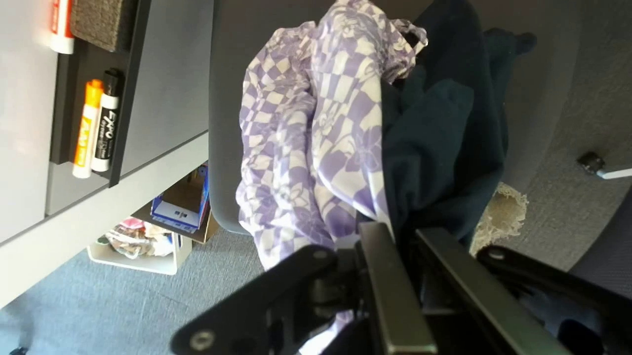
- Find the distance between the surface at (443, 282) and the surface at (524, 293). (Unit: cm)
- Straight line: 2.7 cm.
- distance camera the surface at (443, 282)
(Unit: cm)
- 10.8 cm or so.
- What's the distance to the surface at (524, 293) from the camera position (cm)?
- Roughly 11.2 cm from the viewpoint.
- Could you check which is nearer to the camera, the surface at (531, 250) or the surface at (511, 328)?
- The surface at (511, 328) is closest.
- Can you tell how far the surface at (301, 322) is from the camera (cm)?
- The camera is 11.3 cm from the surface at (301, 322).
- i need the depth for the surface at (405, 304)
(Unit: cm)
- I'd say 8.7 cm.
